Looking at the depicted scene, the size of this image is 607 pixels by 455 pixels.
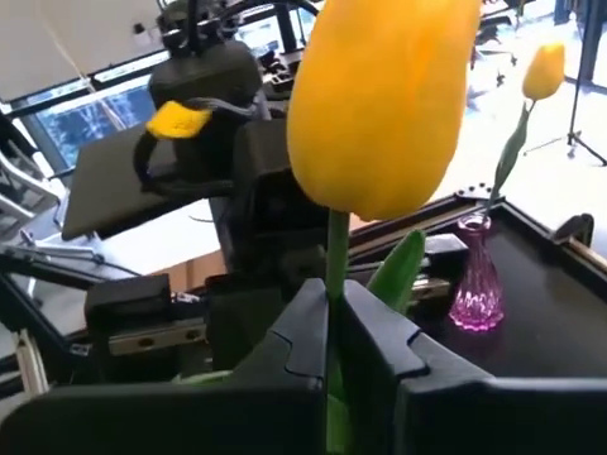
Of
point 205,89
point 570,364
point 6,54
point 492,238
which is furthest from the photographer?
point 6,54

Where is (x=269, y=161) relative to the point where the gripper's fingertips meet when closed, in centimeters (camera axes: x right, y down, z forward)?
(-2.4, -4.8, 7.1)

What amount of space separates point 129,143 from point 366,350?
1.284 m

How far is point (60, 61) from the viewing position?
264.8cm

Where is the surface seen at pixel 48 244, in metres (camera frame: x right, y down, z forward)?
(-1.467, 0.098, 2.338)

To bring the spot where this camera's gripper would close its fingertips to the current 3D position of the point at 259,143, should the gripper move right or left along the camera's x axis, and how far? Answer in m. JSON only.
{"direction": "left", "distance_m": 0.030}

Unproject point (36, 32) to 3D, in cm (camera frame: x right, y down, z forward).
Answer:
(-167.6, -122.4, 253.6)

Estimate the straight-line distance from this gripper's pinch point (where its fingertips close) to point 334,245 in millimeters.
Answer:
18

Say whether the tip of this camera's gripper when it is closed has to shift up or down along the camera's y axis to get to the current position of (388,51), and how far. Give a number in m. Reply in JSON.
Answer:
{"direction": "up", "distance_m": 0.052}

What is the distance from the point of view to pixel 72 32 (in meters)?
2.590

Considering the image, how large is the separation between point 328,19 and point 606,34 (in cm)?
466.1

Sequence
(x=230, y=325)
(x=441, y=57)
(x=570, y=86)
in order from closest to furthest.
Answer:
(x=441, y=57) → (x=230, y=325) → (x=570, y=86)

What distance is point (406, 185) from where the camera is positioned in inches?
3.51

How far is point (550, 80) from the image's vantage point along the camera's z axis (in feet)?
0.695

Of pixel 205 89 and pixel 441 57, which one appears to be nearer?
pixel 441 57

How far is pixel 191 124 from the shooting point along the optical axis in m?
0.213

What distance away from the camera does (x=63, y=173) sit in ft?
9.787

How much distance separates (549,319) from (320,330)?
0.528 m

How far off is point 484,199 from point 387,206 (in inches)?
25.88

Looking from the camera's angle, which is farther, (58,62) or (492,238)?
(58,62)

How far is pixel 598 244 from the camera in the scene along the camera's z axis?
1.712 metres

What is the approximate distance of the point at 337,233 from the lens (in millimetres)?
98

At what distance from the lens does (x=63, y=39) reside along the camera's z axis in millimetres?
2595

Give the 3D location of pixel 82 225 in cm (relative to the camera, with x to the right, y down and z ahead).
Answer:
(-47.0, -0.4, 86.8)

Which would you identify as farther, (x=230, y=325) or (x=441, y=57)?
(x=230, y=325)

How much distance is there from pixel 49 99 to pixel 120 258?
1.325 metres
